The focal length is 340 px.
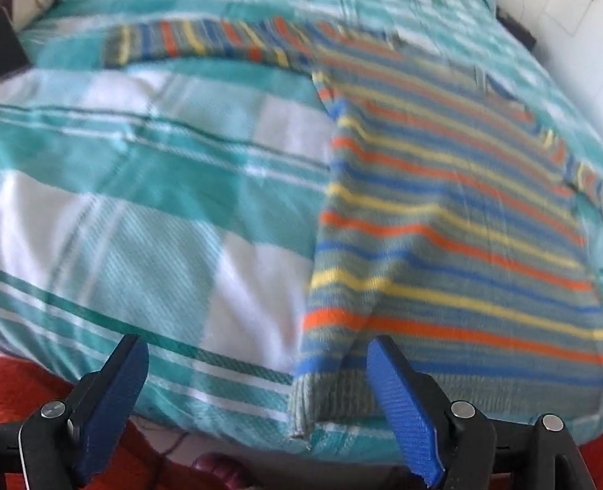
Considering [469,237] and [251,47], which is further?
[251,47]

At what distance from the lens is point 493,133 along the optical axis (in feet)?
1.276

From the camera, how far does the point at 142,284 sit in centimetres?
17.3

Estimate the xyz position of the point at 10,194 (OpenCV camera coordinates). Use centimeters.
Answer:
(-19.4, -3.6, 16.9)

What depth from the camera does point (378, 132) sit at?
1.032ft

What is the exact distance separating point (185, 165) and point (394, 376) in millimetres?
208

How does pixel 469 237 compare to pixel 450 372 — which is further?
pixel 469 237

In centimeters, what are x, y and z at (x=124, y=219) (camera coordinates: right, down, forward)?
(-10.7, -1.6, 19.0)

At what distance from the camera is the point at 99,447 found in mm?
59

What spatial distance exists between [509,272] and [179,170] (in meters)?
0.282

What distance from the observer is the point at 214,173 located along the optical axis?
0.243 metres

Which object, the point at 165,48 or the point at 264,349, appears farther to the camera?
the point at 165,48

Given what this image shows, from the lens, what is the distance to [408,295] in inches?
8.53

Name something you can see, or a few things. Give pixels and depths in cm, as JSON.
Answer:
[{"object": "bed", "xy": [126, 212], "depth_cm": 19.4}]

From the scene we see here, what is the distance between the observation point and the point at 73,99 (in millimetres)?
253

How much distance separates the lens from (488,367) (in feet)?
0.670

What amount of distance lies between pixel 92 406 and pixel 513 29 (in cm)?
207.9

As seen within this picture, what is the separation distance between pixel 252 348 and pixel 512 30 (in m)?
2.005
